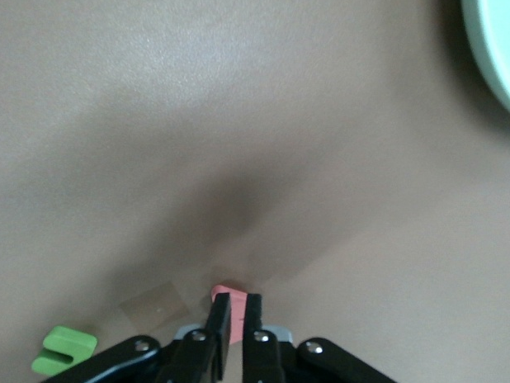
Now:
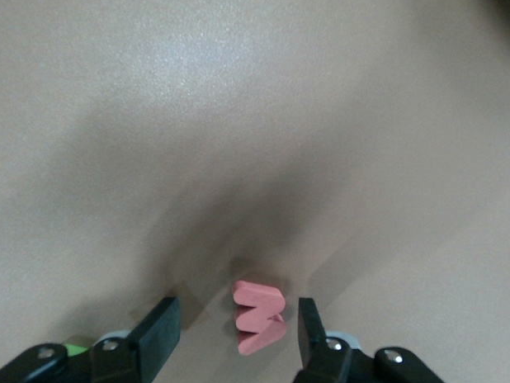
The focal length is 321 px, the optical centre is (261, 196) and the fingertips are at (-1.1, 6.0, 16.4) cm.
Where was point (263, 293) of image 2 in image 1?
[238, 298]
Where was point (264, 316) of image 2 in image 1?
[237, 317]
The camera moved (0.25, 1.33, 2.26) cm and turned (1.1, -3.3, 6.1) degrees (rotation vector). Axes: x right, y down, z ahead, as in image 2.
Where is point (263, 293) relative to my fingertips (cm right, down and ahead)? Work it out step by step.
Same point in image 1: (238, 298)
Lens distortion: small
With the camera's turn undone = (238, 298) rotated by (-1.1, 3.3, -6.1) degrees = (268, 306)
Disparity in y = 306 - 293 = 13 px
Pixels from centre = 306 - 196 = 110 px
Depth = (focal length * move down - pixels from centre * move ahead) / disparity = (321 * 1.33 - 110 * 2.26) / 13 = (426.93 - 248.6) / 13 = 178.33 / 13 = 13.7 cm
Right of the camera = (x - centre x) * depth / focal length = (263 - 261) * 13.7 / 321 = 0.1 cm
Down from the camera = (y - centre y) * depth / focal length = (293 - 196) * 13.7 / 321 = 4.1 cm
Offset = (right, down, depth) - fingertips = (0.1, 4.1, 13.7) - (-1.1, 6.0, 16.4) = (1.2, -1.9, -2.7) cm
Is that point where the fingertips would close? no
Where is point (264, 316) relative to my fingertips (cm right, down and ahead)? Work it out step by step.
Same point in image 1: (237, 317)
Lens distortion: small
With the camera's turn undone = (237, 317) rotated by (-1.1, 3.3, -6.1) degrees = (269, 325)
Disparity in y = 325 - 316 = 9 px, too small to triangulate
Depth ≈ 14.9 cm
Right of the camera = (x - centre x) * depth / focal length = (264 - 261) * 14.9 / 321 = 0.1 cm
Down from the camera = (y - centre y) * depth / focal length = (316 - 196) * 14.9 / 321 = 5.6 cm
Offset = (right, down, depth) - fingertips = (0.1, 5.6, 14.9) - (-1.1, 6.0, 16.4) = (1.2, -0.4, -1.5) cm
Is that point where the fingertips would close? yes
